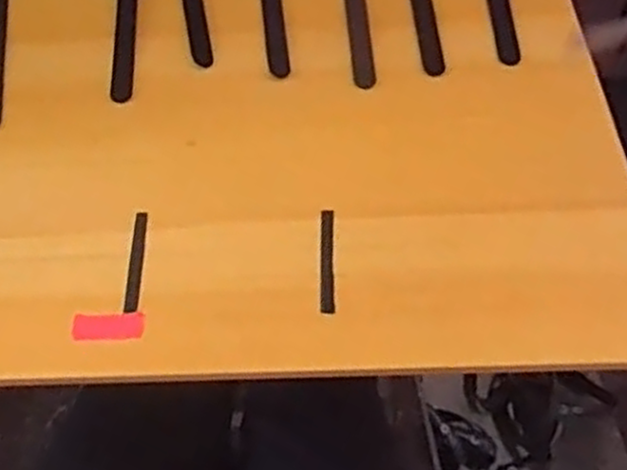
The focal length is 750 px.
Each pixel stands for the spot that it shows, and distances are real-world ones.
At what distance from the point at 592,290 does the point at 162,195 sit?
0.319 meters

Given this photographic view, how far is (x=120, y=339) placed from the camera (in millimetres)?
514

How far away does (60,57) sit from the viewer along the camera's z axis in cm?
65.1

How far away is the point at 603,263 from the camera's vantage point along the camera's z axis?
55.0 centimetres

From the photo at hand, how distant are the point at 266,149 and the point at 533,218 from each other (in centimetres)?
21.1

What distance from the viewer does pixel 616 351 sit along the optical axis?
507mm

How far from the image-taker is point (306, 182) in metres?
0.583

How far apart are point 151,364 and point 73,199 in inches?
6.02

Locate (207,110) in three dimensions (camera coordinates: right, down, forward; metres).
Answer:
(-0.089, -0.104, 0.622)

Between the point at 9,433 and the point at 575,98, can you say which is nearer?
the point at 575,98

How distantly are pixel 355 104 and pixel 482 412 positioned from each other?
622mm

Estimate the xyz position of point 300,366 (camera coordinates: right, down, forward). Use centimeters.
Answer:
(-0.9, 9.0, 51.3)

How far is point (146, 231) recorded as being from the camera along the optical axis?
55.8 cm

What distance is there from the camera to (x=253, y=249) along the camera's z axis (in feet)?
1.814

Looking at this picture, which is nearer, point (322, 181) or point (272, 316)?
point (272, 316)

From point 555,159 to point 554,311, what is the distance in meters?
0.133

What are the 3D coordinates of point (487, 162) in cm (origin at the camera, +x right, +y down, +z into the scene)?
(13.6, -5.7, 60.4)

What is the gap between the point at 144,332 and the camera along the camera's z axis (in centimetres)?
51.9

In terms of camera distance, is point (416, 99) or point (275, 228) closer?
point (275, 228)

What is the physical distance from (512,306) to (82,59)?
0.415 metres

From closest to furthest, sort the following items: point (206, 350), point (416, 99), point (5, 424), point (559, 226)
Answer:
point (206, 350) < point (559, 226) < point (416, 99) < point (5, 424)

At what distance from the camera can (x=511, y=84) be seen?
2.093 ft

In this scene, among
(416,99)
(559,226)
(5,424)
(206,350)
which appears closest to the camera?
(206,350)
